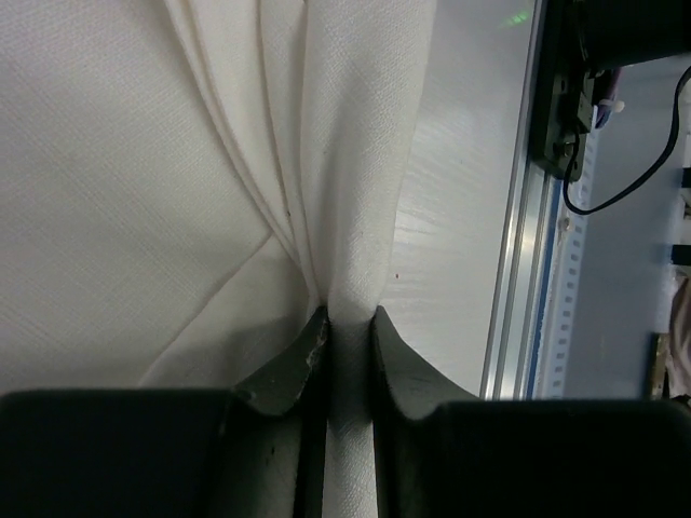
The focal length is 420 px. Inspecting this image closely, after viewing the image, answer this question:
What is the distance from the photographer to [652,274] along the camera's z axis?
540 mm

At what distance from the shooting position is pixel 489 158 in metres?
0.230

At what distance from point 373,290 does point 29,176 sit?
3.59 inches

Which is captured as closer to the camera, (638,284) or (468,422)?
(468,422)

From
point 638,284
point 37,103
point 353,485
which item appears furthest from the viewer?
point 638,284

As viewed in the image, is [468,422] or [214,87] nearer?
[468,422]

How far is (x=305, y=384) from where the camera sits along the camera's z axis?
8.2 cm

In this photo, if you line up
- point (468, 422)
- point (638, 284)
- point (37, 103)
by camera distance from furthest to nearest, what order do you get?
point (638, 284), point (37, 103), point (468, 422)

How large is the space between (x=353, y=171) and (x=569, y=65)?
21.6 centimetres

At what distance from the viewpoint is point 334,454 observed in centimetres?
13.3

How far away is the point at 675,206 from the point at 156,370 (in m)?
0.725

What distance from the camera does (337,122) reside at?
13.2 centimetres

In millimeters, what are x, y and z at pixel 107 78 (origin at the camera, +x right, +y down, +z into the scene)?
(-57, -43, 97)

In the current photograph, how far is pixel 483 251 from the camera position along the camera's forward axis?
0.768ft

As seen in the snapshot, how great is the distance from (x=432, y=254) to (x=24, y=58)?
159 mm

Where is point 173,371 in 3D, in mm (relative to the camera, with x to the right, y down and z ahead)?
(-49, 30, 115)

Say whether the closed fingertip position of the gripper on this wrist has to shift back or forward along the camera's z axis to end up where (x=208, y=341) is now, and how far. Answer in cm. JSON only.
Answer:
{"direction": "back", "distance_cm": 2.7}

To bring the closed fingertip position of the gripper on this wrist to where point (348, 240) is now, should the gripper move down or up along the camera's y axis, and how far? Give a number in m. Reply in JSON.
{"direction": "up", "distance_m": 0.025}

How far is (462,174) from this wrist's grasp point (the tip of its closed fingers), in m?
0.105

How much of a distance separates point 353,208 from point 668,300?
70.4 cm

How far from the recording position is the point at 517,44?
0.785 ft

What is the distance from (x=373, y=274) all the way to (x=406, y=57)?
7.0cm

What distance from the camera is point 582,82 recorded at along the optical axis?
273 mm

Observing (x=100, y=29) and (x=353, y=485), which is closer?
(x=100, y=29)

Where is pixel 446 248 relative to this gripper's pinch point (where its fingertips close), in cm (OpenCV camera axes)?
(4.8, -2.5, 5.8)

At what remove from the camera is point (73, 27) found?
92 mm

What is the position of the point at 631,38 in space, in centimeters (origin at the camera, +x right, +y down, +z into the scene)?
(16.4, -13.1, 24.6)
